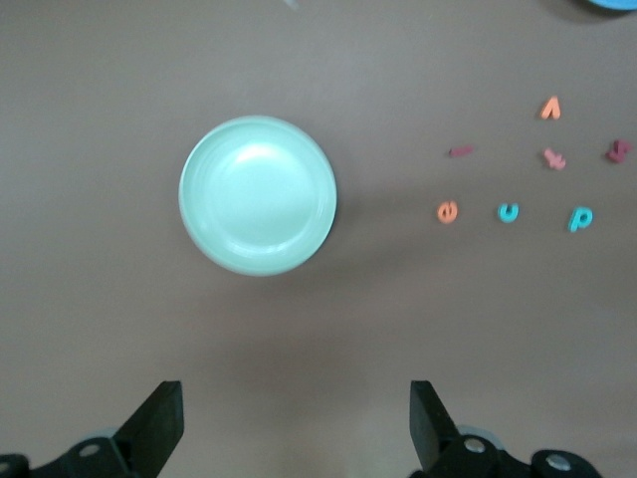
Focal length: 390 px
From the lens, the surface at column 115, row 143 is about 49.1 cm away.
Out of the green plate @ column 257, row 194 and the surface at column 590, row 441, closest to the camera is the green plate @ column 257, row 194.
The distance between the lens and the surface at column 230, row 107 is 48.1 cm.
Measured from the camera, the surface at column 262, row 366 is 57.7 cm away.
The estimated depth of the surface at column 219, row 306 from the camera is 55.1 cm.
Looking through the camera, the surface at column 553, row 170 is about 50.4 cm away.
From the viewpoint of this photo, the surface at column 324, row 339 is 56.6 cm away.
